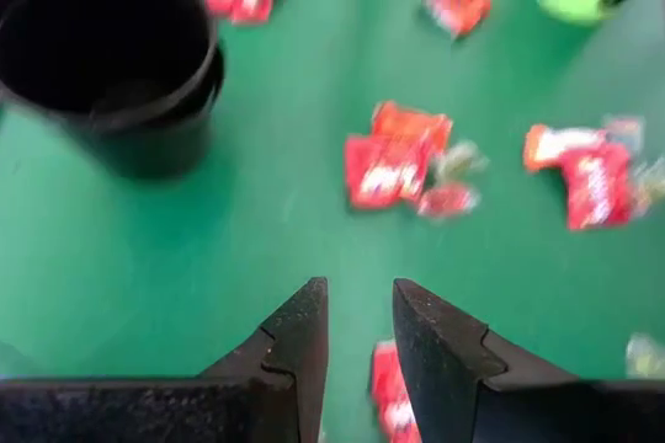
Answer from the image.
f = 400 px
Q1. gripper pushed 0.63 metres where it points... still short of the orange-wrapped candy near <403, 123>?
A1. nope

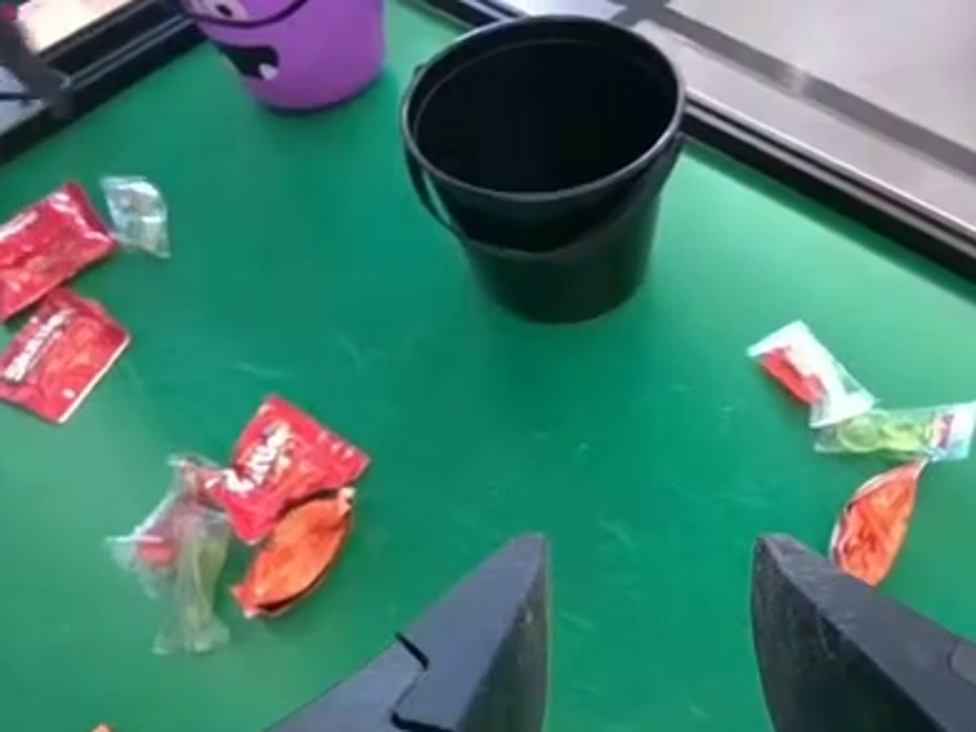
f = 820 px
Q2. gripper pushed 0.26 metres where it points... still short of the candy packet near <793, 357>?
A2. yep

